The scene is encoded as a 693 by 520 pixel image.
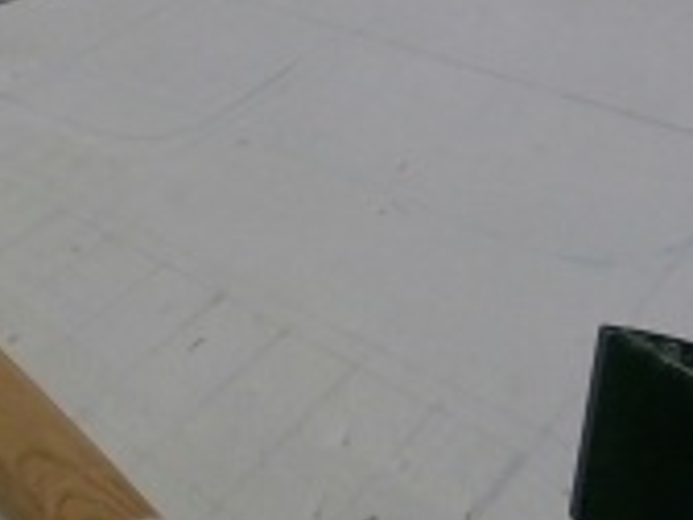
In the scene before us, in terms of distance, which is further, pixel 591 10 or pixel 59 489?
pixel 591 10

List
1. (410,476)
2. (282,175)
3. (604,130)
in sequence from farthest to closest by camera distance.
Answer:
(604,130), (282,175), (410,476)

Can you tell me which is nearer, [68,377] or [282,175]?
[68,377]

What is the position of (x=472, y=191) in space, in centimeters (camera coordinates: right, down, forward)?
(3.1, -1.7, 25.3)

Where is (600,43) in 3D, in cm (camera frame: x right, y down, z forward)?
(7.8, -6.8, 31.8)

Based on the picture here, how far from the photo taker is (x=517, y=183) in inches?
10.10

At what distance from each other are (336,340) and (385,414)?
24 millimetres

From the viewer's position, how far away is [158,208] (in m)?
0.244

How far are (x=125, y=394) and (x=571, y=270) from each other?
0.110 meters

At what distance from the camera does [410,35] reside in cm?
32.2

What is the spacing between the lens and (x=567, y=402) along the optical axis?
0.642 ft

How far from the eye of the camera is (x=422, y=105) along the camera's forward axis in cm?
28.7

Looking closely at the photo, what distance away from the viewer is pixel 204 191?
250 mm

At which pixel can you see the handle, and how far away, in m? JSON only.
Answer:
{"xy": [18, 443], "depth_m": 0.154}

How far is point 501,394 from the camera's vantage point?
0.197 m

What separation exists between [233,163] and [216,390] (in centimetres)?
8.8

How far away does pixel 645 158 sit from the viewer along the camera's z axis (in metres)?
0.267

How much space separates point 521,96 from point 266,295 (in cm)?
11.6
